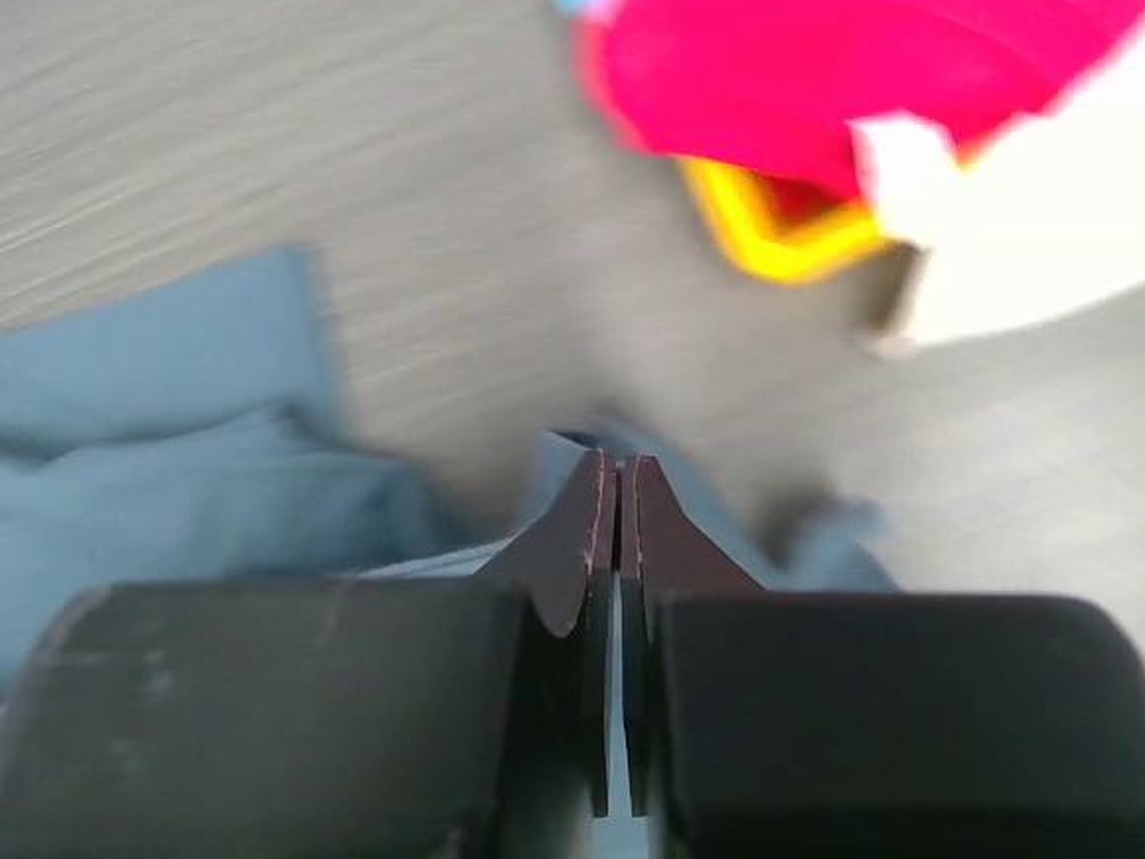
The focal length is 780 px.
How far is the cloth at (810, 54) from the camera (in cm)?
24.5
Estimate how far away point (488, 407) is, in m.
0.347
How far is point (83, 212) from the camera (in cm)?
38.5
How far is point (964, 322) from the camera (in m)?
0.280
